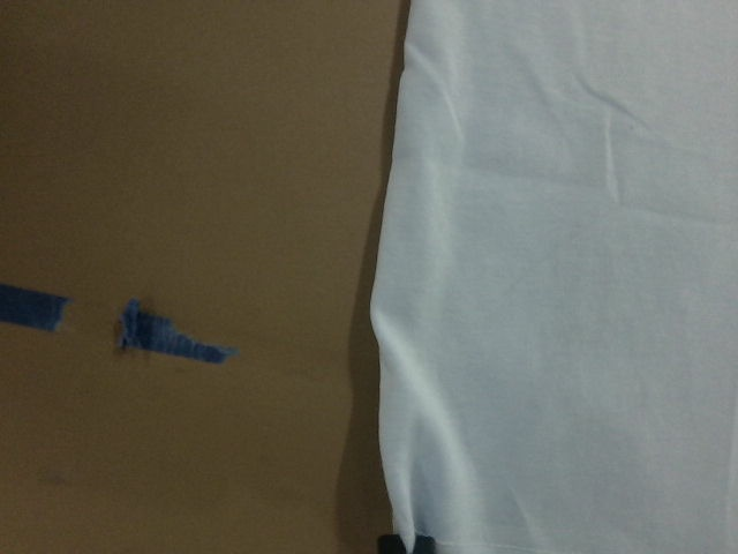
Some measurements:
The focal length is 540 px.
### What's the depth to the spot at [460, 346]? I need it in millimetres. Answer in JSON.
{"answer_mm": 171}

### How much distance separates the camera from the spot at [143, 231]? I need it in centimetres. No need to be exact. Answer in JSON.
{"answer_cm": 16}

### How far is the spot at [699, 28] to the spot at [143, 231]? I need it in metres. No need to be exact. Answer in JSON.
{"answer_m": 0.21}

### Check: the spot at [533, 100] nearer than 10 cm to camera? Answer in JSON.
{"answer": false}

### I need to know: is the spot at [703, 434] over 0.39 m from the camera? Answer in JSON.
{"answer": false}

